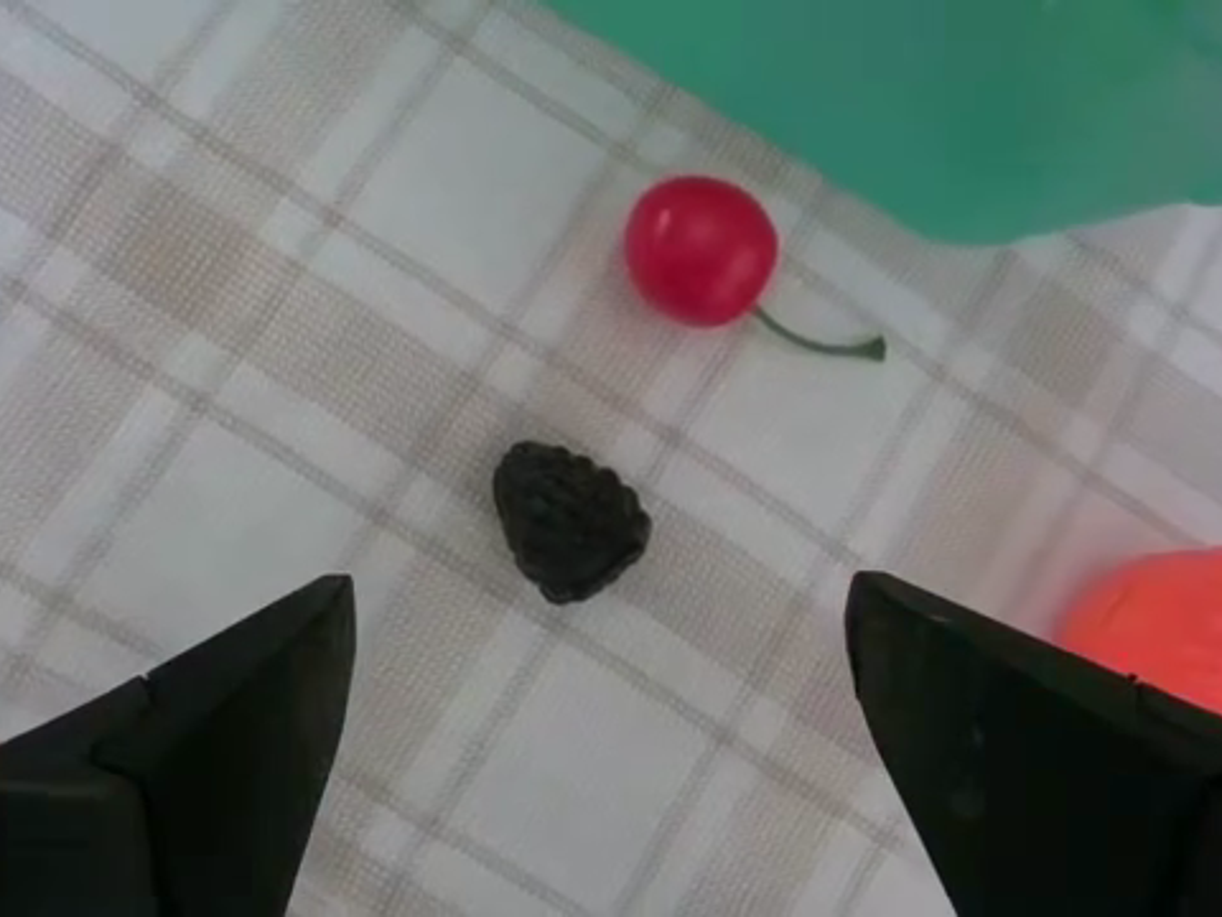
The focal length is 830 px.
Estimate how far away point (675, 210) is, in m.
0.13
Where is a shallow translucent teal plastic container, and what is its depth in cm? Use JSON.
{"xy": [1014, 115], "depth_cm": 11.3}
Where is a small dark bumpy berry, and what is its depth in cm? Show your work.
Position in the image: (574, 513)
Opposite edges: (504, 459), (619, 574)
Apparent span = √((619 - 504)² + (574 - 459)²) = 163 px
Actual span ≈ 2.7 cm
Depth = focal length · actual span / apparent span = 830 · 2.7 / 163 = 13.7 cm
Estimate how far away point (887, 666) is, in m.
0.09
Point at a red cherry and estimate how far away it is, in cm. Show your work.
Position in the image: (703, 240)
Opposite edges: (633, 216), (765, 282)
Apparent span = √((765 - 633)² + (282 - 216)²) = 148 px
Actual span ≈ 2.4 cm
Depth = focal length · actual span / apparent span = 830 · 2.4 / 148 = 13.5 cm
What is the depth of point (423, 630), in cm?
14.1
